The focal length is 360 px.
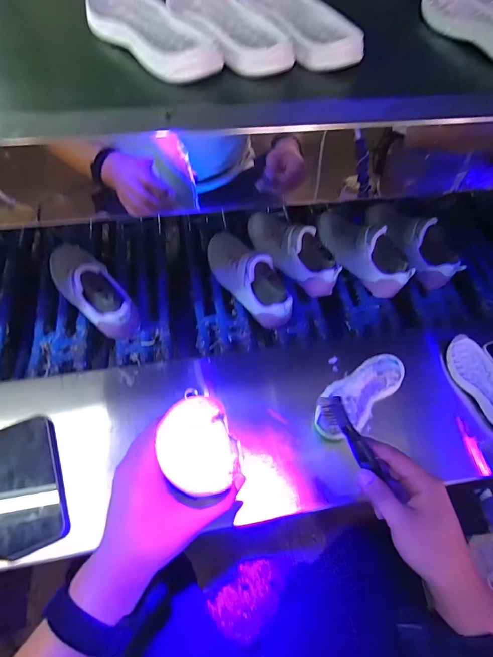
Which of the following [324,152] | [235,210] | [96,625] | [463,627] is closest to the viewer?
[96,625]

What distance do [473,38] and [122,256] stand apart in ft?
2.129

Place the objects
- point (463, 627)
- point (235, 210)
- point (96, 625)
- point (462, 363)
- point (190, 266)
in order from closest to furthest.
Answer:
point (96, 625) → point (463, 627) → point (462, 363) → point (190, 266) → point (235, 210)

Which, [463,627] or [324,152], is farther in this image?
[324,152]

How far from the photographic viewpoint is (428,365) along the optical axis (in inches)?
29.02

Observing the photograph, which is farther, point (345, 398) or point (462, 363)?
point (462, 363)

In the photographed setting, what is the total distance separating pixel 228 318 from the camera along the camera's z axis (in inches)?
26.00

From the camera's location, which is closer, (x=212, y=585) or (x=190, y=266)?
(x=190, y=266)

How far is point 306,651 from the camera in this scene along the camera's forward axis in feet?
1.733

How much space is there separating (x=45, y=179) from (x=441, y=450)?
111.5cm

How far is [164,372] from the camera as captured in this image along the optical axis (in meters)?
0.560

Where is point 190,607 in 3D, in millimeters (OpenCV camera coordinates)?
(-86, 428, 547)

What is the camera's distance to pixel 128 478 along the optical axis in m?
0.317

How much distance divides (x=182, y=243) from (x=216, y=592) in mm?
966

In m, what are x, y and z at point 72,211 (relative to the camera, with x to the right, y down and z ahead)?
(-0.466, -0.314, 0.957)

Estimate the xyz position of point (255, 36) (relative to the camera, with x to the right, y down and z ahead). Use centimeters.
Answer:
(1.0, -32.1, 39.2)

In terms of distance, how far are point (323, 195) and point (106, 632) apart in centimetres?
101.4

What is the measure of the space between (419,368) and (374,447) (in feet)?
1.430

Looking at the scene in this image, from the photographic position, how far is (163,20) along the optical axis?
0.422 m

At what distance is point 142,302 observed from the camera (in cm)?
67.6

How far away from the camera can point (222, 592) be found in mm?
1014

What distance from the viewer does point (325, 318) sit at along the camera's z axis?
0.679 metres

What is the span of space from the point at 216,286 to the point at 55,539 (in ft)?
1.525
